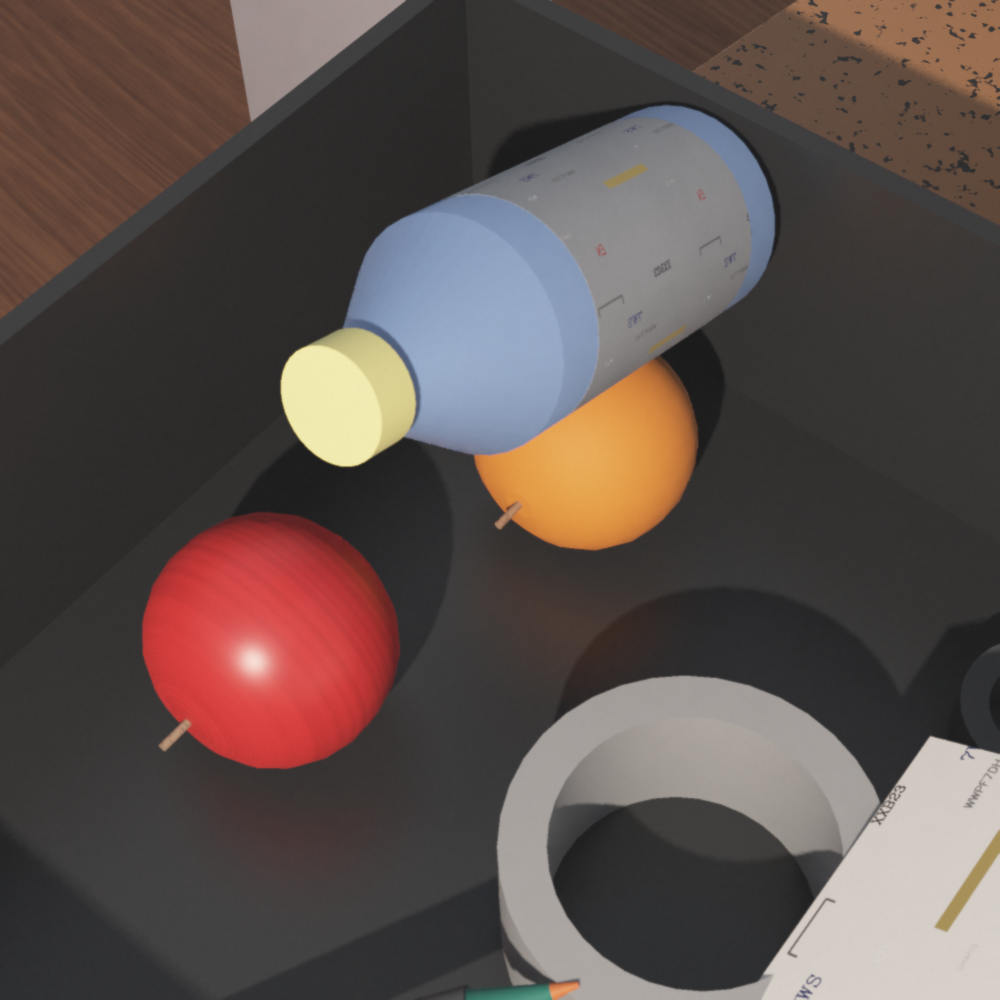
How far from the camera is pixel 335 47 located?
1630 millimetres

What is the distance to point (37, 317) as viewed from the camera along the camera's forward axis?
0.47m

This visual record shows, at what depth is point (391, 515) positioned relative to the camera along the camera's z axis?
0.57 metres

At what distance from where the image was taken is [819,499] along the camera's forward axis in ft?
1.89

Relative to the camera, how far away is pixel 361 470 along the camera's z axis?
0.59 metres

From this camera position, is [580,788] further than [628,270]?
Yes

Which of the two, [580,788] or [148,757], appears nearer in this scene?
[580,788]

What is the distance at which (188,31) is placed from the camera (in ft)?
6.93

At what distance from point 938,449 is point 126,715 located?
0.867ft

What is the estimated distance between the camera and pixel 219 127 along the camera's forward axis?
2014 millimetres

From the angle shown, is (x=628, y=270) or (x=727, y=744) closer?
(x=628, y=270)

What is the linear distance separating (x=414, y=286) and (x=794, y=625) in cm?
19.0

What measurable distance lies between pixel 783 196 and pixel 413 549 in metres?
0.16

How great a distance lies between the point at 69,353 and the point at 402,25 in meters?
0.15

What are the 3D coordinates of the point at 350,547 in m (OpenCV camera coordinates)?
(-0.042, 0.013, 0.500)

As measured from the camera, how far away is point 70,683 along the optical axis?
540 millimetres

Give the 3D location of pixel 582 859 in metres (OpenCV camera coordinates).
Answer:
(0.024, 0.103, 0.504)
